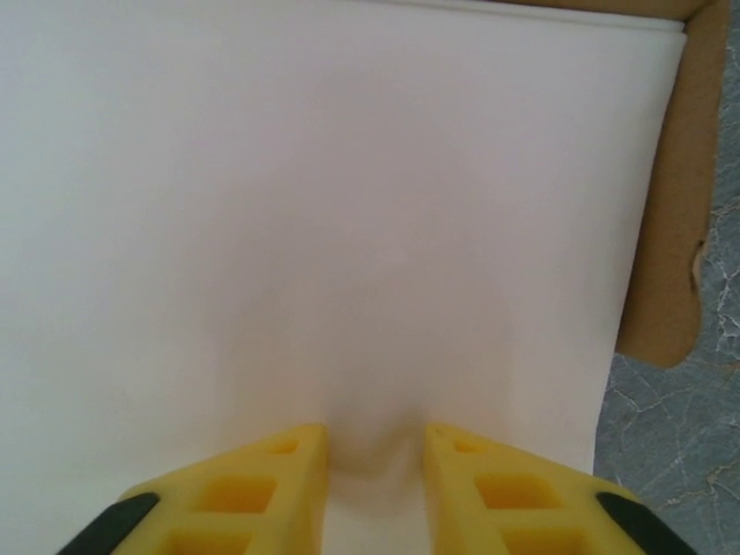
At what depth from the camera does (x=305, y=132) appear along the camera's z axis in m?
0.084

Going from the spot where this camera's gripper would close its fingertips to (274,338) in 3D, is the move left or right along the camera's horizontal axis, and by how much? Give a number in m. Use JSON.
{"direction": "left", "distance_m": 0.020}

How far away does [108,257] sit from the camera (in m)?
0.086

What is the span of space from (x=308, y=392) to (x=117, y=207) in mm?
51

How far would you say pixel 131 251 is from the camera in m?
0.086

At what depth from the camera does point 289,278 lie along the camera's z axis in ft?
0.288

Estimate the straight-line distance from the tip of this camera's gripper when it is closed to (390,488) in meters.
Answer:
0.011

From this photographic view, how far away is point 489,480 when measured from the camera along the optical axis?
0.070 metres

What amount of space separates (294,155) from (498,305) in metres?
0.048

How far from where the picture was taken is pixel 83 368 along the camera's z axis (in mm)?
88

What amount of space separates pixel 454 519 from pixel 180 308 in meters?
0.062

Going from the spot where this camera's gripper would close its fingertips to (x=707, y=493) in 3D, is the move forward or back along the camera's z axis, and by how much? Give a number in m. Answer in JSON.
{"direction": "forward", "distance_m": 0.036}

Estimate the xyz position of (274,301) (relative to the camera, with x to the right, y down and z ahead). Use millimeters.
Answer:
(-20, 5, 89)

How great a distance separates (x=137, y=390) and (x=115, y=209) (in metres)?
0.036

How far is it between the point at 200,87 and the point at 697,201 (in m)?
0.090

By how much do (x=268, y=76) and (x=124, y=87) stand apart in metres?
0.027

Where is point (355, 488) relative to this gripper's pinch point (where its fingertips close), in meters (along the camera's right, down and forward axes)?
(-0.004, 0.011, 0.003)

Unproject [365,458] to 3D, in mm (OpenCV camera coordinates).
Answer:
(-2, 39, 94)

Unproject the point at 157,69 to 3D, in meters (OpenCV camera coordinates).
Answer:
(-0.040, -0.038, 0.084)

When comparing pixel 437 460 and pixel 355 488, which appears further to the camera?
pixel 355 488

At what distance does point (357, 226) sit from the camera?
8.5 centimetres

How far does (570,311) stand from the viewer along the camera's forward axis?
86 mm

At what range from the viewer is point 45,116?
0.084 metres
